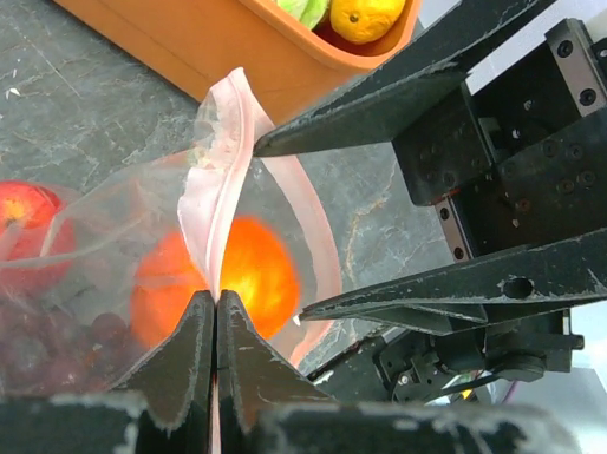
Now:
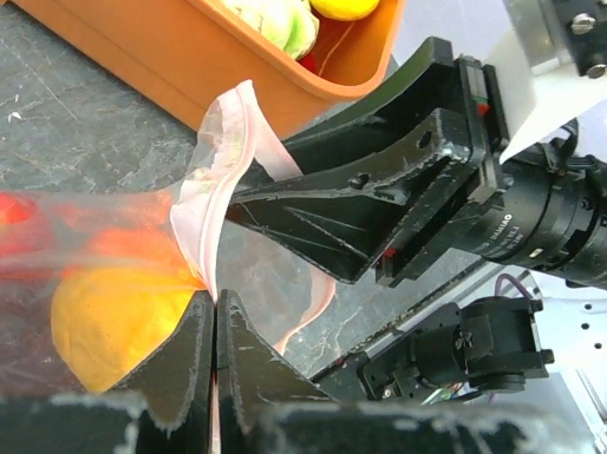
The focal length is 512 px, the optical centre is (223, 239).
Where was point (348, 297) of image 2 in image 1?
[366, 279]
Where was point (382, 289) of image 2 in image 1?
[404, 267]
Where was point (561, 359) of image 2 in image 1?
[591, 347]
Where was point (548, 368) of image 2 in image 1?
[574, 356]
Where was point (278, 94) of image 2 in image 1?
[293, 66]
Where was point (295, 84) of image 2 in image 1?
[310, 55]
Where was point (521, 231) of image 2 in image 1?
moved
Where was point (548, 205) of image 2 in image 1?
moved
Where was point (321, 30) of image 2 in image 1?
out of view
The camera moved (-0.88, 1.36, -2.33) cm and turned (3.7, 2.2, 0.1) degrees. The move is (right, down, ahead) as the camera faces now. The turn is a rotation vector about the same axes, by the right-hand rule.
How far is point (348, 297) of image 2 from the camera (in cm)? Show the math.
Match in image 1: (366, 279)
Lens distortion: small
Corrected for the turn = (366, 279) rotated by (-3.7, -2.2, -0.1) degrees = (346, 312)
Parallax in y = 312 − 297 = 15 px
Pixels from centre = 312 − 239 = 73 px
Depth = (focal length × move down − pixels from centre × move ahead) / parallax = (512 × 1.36 − 73 × (-2.33)) / 15 = (696.32 − (-170.09)) / 15 = 866.41 / 15 = 57.8 cm
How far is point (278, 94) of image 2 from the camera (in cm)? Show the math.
Match in image 1: (293, 66)
Lens distortion: small
Corrected for the turn = (293, 66) rotated by (-3.7, -2.2, -0.1) degrees = (272, 103)
Parallax in y = 103 − 94 = 9 px, too small to triangulate
Depth ≈ 42.1 cm
